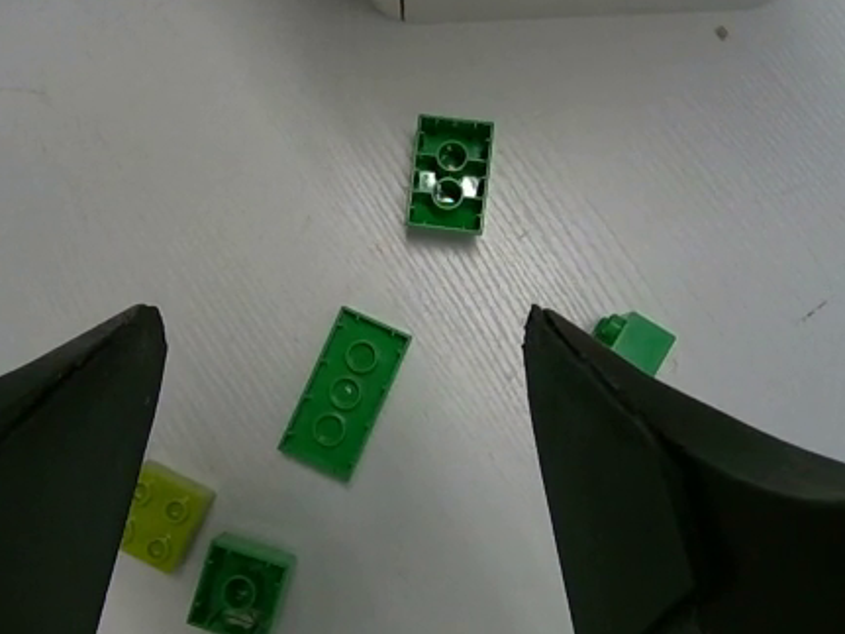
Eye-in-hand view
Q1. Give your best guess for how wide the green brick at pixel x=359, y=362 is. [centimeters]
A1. 3.1

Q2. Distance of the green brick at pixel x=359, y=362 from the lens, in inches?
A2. 12.6

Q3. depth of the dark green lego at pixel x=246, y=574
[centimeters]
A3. 29.1

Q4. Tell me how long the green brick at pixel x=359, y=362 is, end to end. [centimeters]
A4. 6.4

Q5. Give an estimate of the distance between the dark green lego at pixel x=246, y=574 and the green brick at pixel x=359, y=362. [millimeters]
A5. 92

